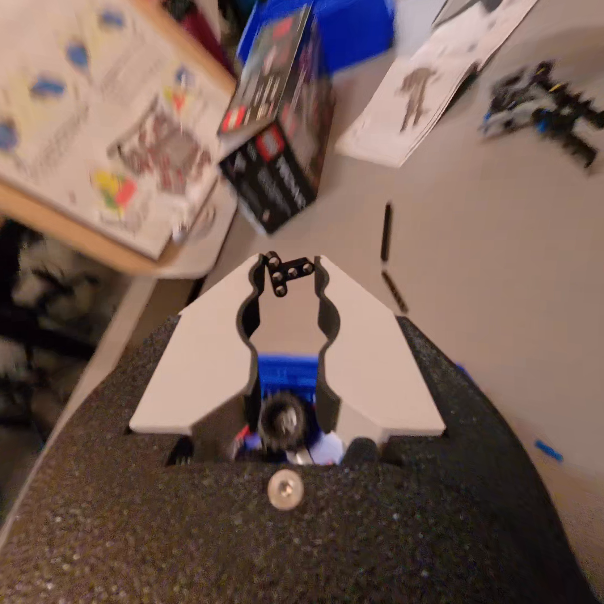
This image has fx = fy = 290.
- farther object (the open instruction booklet @ (425, 85) | pixel (512, 189)): open instruction booklet @ (425, 85)
- measured depth of the small black T-shaped lego beam @ (284, 273) (millimeters): 141
- distance camera to the printed cardboard box @ (72, 92) (millimeters): 306
- the white table @ (486, 280) depth (from camera) (millimeters): 305
- pixel (494, 151) depth (from camera) (millimeters): 364
- the white table @ (486, 280) ↔ the black lego box @ (271, 137) distance (millimeters): 286
